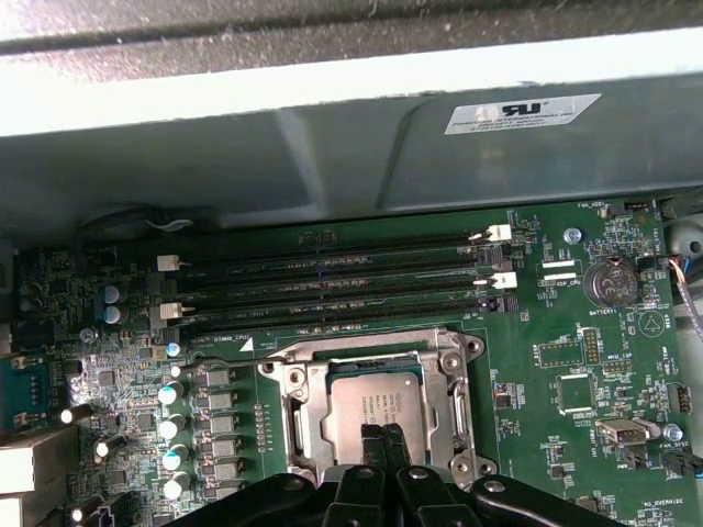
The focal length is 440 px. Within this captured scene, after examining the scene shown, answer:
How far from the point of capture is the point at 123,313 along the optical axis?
0.639 ft

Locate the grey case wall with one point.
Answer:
[328,164]

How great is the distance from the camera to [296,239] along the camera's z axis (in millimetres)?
201

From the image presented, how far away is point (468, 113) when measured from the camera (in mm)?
93

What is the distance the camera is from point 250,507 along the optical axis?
0.307 feet

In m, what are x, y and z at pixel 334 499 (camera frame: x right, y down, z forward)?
(-0.004, 0.051, 0.096)

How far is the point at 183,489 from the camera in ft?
0.622

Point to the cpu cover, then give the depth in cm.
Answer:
(302, 408), 19.0 cm

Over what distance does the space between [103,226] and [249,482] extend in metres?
0.126

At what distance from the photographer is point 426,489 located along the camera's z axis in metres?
0.103

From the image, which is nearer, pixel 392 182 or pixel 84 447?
pixel 392 182

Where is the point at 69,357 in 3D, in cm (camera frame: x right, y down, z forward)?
(-13.0, 4.1, 19.8)

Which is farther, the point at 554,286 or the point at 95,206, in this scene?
the point at 554,286

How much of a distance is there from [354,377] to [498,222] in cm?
9.7

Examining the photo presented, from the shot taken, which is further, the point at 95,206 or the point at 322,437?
the point at 322,437

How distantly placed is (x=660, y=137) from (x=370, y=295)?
4.74 inches

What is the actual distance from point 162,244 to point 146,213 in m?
0.037

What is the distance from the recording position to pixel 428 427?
190mm

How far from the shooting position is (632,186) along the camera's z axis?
19.3cm
